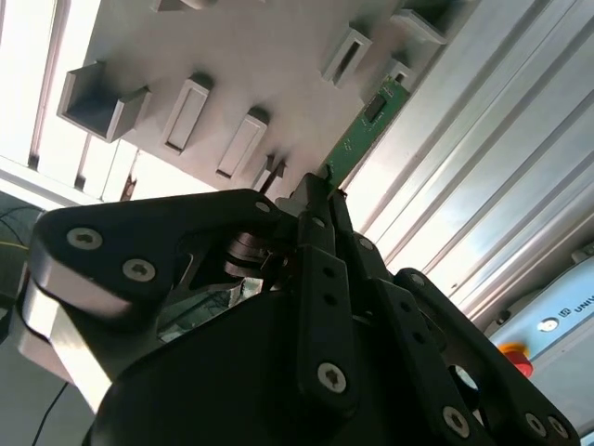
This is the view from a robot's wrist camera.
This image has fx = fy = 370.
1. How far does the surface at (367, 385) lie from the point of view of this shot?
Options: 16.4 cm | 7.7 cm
7.7 cm
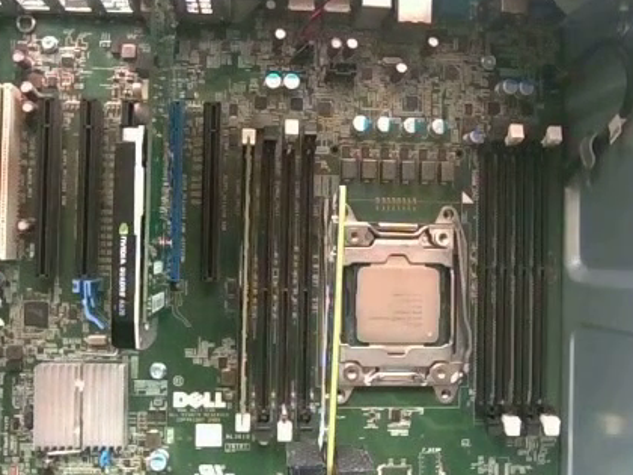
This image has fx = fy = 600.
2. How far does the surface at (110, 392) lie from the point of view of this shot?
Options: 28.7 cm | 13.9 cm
28.7 cm
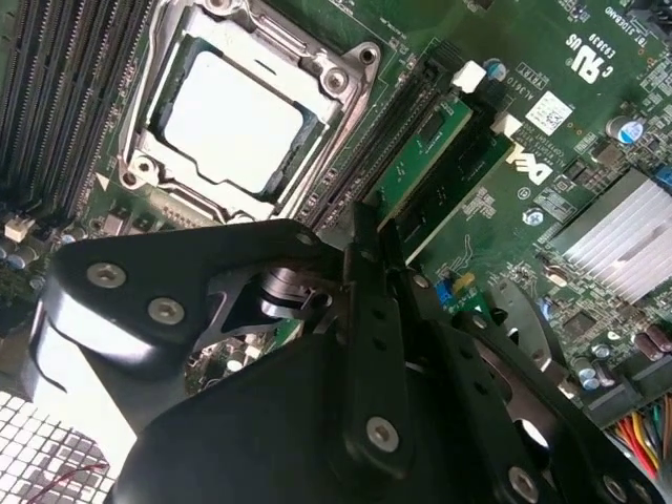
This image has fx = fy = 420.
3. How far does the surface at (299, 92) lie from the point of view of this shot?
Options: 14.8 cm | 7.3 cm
14.8 cm
